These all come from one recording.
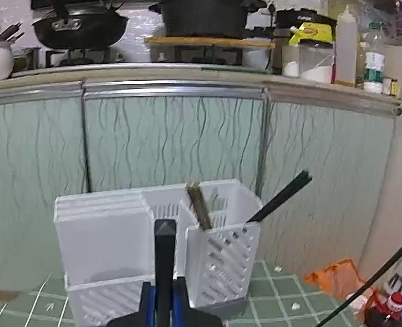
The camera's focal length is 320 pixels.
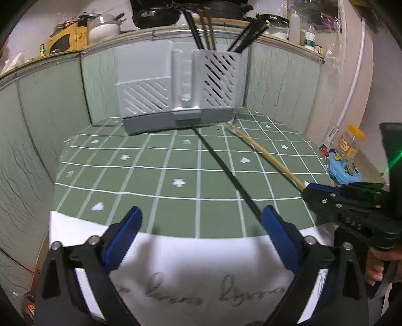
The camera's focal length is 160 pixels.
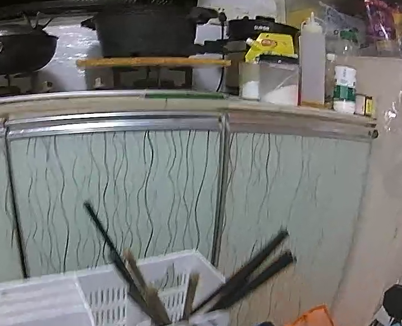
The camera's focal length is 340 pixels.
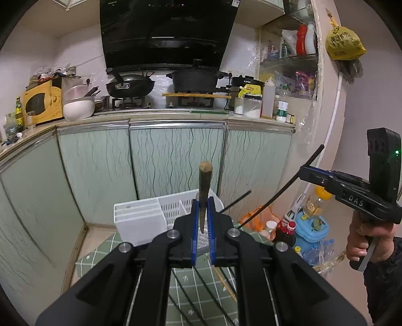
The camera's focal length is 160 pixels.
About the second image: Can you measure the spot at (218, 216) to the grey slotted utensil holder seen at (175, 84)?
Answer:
It's about 23.5 cm.
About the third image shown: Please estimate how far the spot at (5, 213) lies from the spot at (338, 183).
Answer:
Just about 80.7 cm.
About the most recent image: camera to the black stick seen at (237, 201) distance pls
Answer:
31.7 cm or so.
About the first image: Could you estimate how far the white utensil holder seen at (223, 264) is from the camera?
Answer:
Looks like 37.6 cm.
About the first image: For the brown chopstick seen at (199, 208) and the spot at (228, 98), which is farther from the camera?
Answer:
The spot at (228, 98), it's more distant.
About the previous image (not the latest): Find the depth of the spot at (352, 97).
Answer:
Approximately 86.0 cm.
